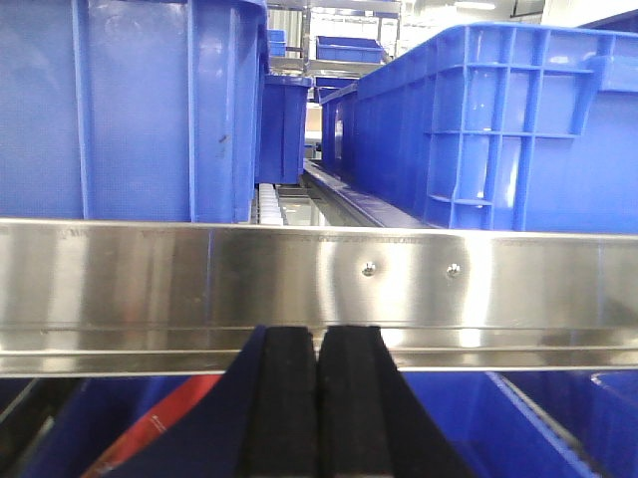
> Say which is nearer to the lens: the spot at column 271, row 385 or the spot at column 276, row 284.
spot at column 271, row 385
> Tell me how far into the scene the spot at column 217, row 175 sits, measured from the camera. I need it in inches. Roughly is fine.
13
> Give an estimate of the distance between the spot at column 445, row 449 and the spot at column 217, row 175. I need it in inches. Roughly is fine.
11
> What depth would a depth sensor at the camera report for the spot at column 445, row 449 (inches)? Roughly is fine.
3
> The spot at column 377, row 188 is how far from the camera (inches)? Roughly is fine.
25
